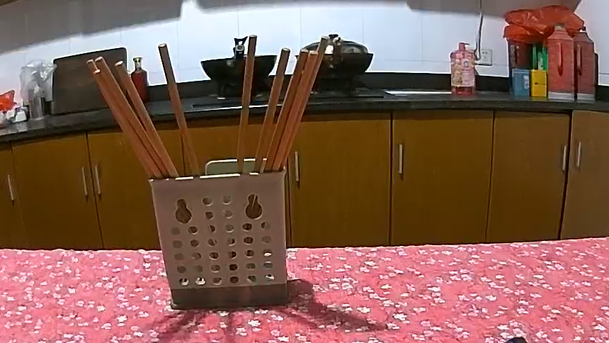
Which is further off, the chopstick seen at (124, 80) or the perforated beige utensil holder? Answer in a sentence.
The more distant is the perforated beige utensil holder.

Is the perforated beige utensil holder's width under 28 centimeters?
yep

